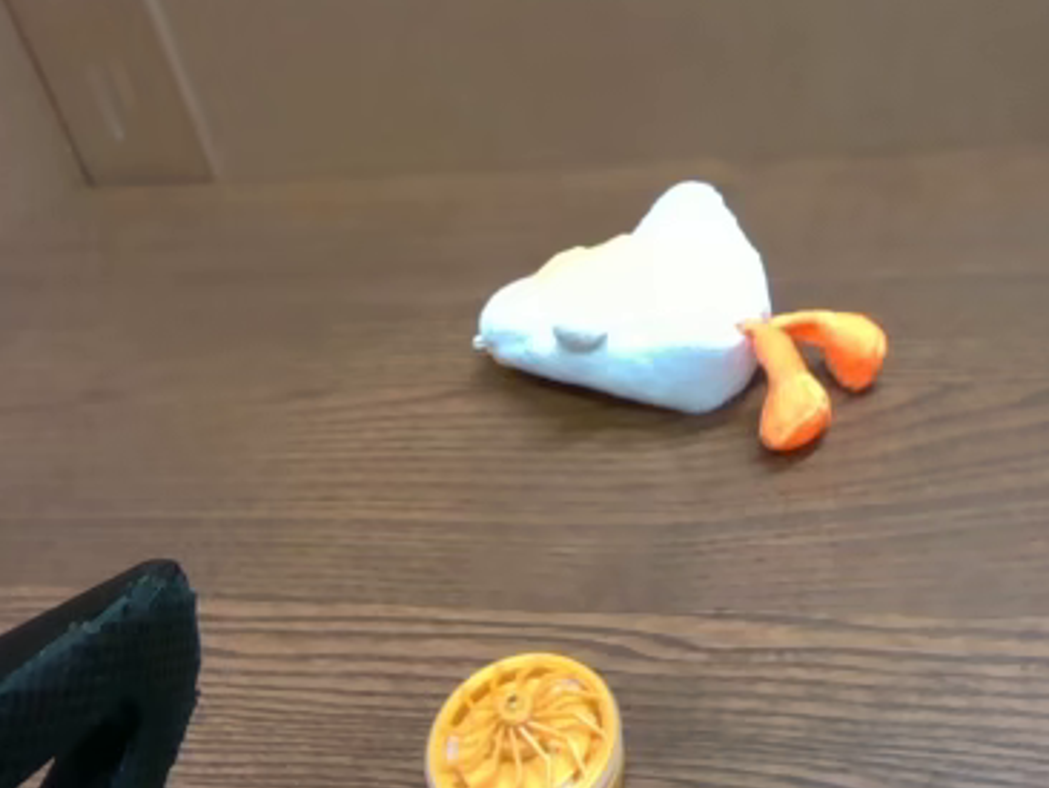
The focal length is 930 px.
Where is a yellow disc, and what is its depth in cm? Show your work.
Position in the image: (528, 720)
Endpoints: (434, 723), (620, 723)
Size in the image = 620 − 434 = 186 px
Actual size ≈ 5.0 cm
Distance from the camera = focal length × actual size / size in the image = 930 × 5.0 / 186 = 25.0 cm
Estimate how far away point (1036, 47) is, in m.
0.558
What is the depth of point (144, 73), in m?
0.637
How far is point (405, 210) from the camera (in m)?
0.597
